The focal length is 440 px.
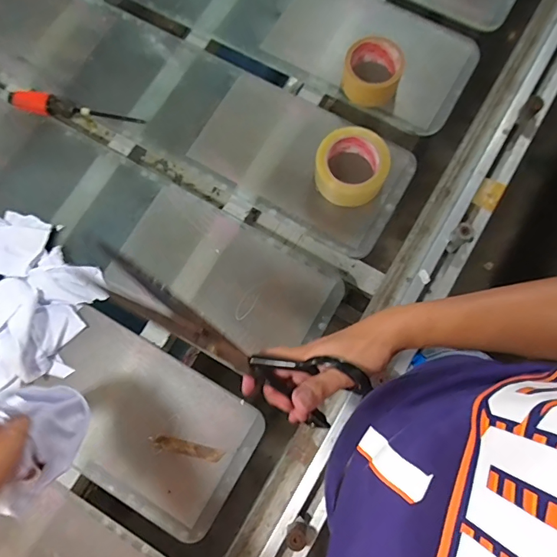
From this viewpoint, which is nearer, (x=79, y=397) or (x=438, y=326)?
(x=438, y=326)

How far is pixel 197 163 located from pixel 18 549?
59.8 centimetres

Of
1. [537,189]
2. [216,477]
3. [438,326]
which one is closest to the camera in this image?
[438,326]

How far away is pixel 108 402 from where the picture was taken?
63.5 cm

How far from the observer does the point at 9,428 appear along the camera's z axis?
405mm

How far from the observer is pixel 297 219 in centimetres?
66.8

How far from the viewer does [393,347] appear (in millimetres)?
384

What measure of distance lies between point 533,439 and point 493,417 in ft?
0.144

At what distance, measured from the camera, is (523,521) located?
0.233m

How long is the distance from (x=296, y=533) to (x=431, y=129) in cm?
60.2

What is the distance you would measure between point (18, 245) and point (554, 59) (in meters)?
0.864

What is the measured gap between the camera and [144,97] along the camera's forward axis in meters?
0.709

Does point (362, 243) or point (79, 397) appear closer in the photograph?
point (79, 397)

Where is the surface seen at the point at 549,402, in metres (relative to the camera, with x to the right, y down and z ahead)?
(0.162, 0.074, 0.261)

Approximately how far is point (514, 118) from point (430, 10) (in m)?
0.229

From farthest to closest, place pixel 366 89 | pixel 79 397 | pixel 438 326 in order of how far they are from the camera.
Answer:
pixel 366 89
pixel 79 397
pixel 438 326

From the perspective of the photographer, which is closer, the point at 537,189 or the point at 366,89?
the point at 366,89

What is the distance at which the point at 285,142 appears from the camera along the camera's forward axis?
69.9 centimetres

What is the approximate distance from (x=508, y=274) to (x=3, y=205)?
1569 mm

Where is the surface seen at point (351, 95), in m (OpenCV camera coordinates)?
(0.115, -0.287, 0.686)

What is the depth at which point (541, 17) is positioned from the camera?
0.734 meters

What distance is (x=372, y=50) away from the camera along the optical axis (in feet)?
2.202

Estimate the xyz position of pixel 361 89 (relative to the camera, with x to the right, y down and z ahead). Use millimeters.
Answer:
(127, -290, 670)
